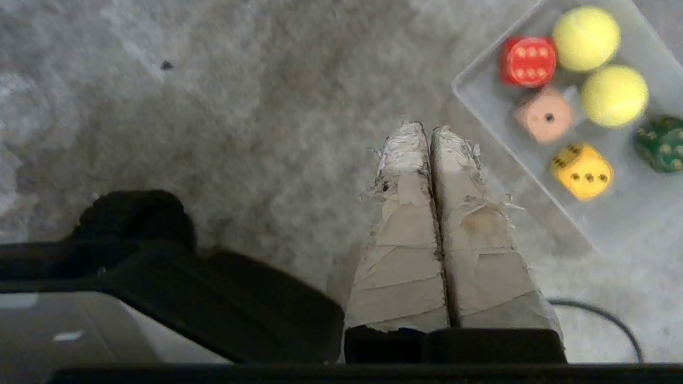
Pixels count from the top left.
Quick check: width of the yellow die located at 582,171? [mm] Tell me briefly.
Maybe 65 mm.
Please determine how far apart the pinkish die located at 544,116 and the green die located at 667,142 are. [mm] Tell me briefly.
Close to 135 mm.
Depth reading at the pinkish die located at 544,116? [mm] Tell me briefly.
414 mm, roughly.
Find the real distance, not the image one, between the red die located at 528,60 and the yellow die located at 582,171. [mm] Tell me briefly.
The distance is about 134 mm.
